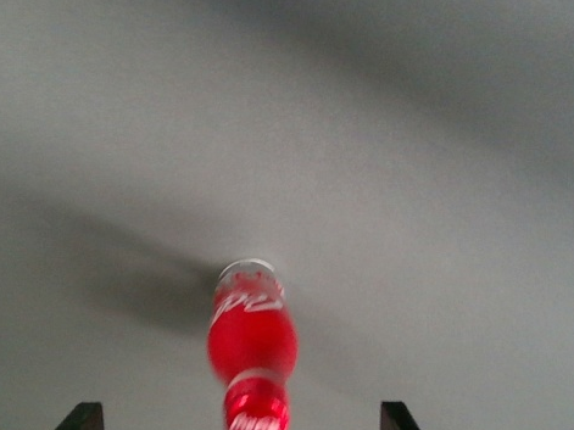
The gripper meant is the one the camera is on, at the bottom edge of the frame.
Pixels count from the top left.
Q: Work out how far left or right the cap at (256,400) is from the claw. Roughly is fine. Reply in plain English.
A: I'd say 6 millimetres to the right.
Q: How far apart are the jaw tips and the bottle at (251,342)? Roughly is fine. Reply in plain English.
A: Roughly 72 millimetres.
